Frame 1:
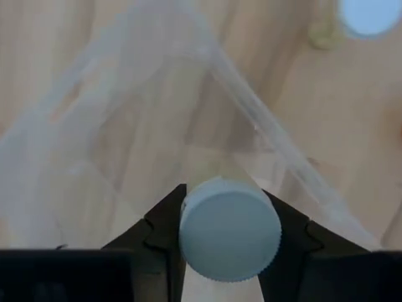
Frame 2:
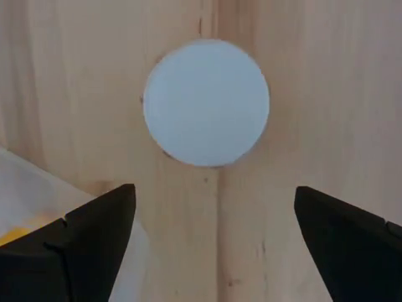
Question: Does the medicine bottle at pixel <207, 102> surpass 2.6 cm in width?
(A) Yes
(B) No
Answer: A

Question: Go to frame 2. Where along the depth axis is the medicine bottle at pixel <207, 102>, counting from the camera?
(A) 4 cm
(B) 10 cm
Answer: B

